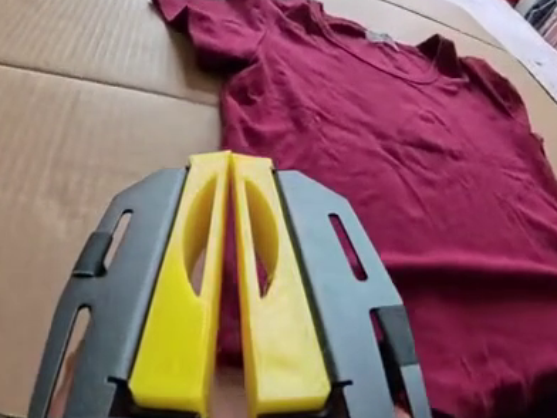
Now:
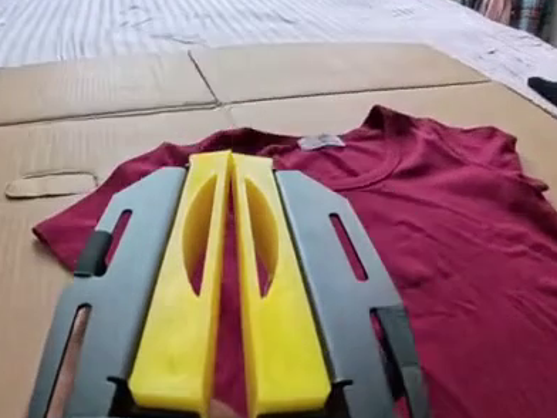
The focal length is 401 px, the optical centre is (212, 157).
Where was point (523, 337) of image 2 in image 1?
[512, 230]
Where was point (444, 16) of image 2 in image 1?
[505, 18]
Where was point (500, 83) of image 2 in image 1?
[538, 81]
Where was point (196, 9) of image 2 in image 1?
out of view
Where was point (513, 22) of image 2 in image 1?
out of view
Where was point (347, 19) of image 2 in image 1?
out of view
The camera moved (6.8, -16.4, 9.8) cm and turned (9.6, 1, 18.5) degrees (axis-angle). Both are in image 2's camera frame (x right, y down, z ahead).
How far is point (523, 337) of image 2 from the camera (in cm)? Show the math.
In image 1: (512, 230)
Lens distortion: too large to triangulate
Estimated depth ≈ 34.7 cm
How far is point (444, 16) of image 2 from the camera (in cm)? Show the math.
In image 1: (505, 18)
Lens distortion: too large to triangulate
Estimated depth ≈ 172.7 cm
